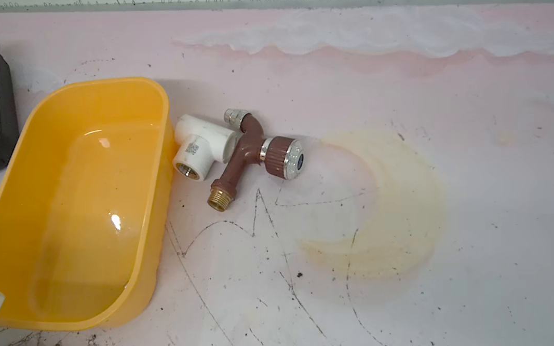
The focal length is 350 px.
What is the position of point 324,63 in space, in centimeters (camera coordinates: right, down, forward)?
(5.4, -12.1, 44.4)

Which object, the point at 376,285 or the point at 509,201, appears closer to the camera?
the point at 376,285

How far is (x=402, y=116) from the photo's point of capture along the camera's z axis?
1.302 ft

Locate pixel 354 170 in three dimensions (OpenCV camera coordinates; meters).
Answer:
(0.076, -0.001, 0.368)

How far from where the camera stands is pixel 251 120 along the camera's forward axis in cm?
38.2

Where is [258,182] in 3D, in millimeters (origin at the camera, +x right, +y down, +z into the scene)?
(-22, 10, 370)

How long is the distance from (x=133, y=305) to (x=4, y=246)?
0.149 m

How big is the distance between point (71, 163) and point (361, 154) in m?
0.332

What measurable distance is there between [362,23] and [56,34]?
454mm

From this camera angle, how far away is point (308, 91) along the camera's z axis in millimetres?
425

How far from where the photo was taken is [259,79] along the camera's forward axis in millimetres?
441

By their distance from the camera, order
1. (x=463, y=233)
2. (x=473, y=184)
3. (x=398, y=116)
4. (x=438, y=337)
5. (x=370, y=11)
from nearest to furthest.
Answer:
1. (x=438, y=337)
2. (x=463, y=233)
3. (x=473, y=184)
4. (x=398, y=116)
5. (x=370, y=11)

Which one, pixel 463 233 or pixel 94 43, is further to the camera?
pixel 94 43

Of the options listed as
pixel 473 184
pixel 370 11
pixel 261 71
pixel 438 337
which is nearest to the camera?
pixel 438 337

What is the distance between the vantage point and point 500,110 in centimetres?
39.1

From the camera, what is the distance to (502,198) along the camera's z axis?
13.52 inches

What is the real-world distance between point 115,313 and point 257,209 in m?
0.161

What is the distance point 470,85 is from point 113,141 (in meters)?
0.404

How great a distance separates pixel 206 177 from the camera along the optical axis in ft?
1.233

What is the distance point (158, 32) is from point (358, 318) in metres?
0.439

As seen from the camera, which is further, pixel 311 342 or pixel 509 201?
pixel 509 201

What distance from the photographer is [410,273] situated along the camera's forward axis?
0.315m

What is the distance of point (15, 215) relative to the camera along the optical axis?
31.7cm
